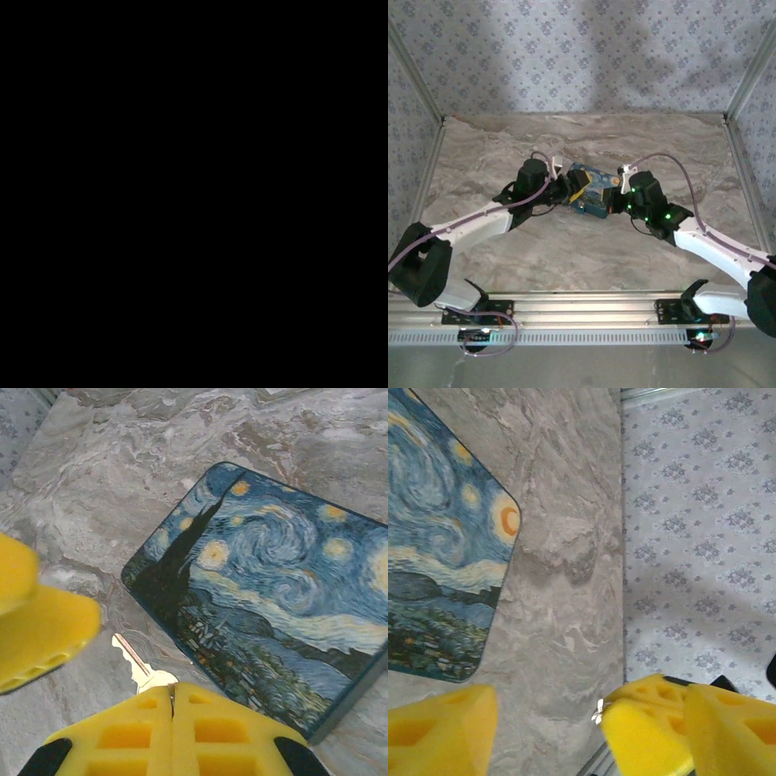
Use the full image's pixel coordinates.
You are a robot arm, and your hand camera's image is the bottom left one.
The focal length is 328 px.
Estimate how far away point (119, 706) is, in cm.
7.8
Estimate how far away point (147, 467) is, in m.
0.432
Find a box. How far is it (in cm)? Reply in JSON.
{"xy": [293, 612], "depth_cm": 18.2}
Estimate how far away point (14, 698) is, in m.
0.369
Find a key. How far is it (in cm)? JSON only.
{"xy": [138, 666], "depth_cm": 30.6}
